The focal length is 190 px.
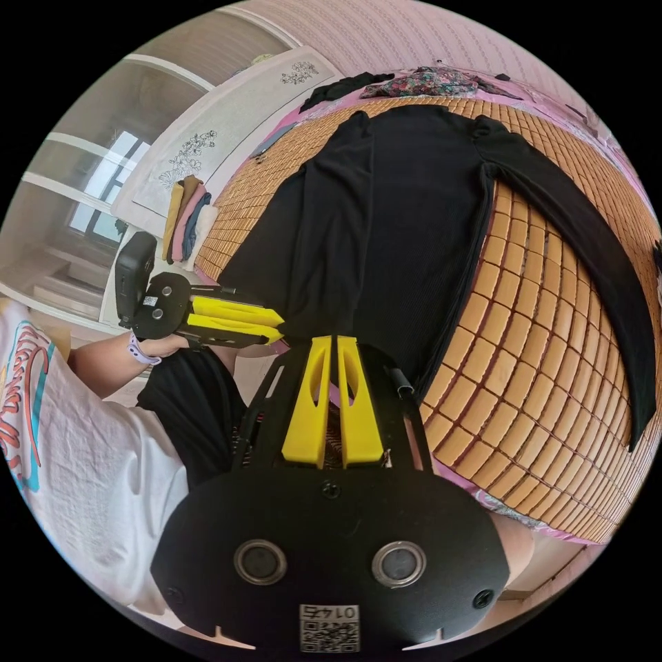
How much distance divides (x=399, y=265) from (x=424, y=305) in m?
0.05

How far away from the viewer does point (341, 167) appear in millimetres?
266

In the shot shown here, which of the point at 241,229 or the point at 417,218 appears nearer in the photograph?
the point at 417,218

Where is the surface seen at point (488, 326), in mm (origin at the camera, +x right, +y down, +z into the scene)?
(134, -10, 135)

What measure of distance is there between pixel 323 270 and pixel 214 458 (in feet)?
1.03

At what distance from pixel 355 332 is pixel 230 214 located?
61.5cm

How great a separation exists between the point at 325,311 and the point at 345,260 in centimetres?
6.6

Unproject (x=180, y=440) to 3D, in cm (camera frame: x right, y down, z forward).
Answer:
(-21.3, 14.3, 19.9)

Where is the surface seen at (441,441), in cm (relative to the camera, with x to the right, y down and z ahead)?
(9.3, 8.8, 13.6)

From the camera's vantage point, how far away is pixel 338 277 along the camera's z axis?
0.22 meters

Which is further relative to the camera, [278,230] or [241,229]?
[241,229]

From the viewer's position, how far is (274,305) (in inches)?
10.27

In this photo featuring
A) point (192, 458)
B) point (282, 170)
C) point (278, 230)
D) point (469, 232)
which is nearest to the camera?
point (469, 232)

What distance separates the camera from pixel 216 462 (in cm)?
22.8

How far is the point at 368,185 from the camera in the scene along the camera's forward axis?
22.8 cm

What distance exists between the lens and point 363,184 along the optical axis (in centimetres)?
23.3

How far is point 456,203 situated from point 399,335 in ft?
0.57

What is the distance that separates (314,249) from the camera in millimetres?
246

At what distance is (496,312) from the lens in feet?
0.44

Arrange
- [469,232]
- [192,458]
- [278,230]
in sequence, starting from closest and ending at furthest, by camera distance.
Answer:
[469,232]
[192,458]
[278,230]

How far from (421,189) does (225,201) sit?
0.79 meters

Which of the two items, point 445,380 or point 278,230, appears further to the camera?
point 278,230

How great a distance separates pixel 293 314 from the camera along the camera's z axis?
236 mm
